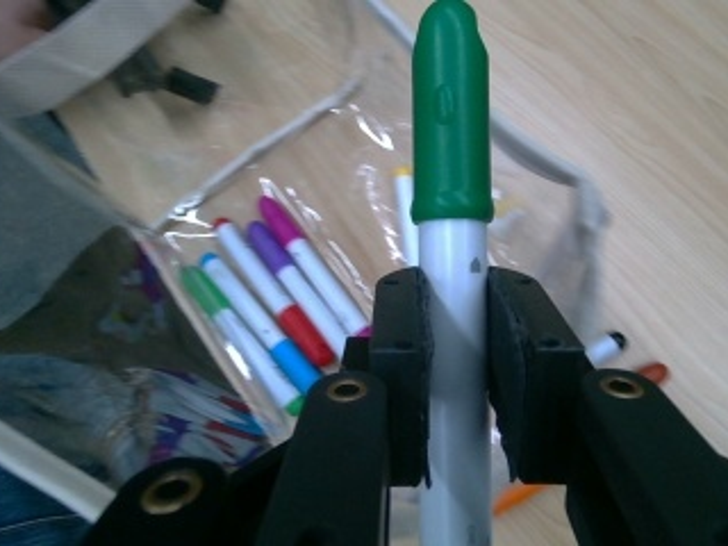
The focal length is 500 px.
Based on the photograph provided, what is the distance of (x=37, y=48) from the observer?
0.23m

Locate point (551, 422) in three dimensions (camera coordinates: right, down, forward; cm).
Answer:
(2.9, 2.3, 7.4)

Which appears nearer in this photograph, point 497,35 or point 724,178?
point 724,178

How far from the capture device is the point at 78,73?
247 mm

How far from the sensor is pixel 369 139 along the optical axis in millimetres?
389

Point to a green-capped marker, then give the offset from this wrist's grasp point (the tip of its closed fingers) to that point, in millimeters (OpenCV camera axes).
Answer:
(453, 228), offset (0, -16, -7)

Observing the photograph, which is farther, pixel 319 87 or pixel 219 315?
pixel 319 87

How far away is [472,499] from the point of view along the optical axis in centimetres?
9.5

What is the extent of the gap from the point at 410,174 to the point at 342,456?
0.33 meters

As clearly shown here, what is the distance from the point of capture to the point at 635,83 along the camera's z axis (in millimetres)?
373

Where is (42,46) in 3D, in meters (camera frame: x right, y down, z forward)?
(-0.142, -0.101, 0.232)

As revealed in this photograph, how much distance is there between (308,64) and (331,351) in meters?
0.24

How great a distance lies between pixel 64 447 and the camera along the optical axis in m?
0.36

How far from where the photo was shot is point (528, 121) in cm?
37.6

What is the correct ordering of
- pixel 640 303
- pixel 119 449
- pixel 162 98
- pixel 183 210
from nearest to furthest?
pixel 640 303 < pixel 119 449 < pixel 183 210 < pixel 162 98

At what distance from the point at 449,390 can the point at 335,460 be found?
44 millimetres

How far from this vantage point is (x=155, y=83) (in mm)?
384

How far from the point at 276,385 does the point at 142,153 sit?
0.738 feet
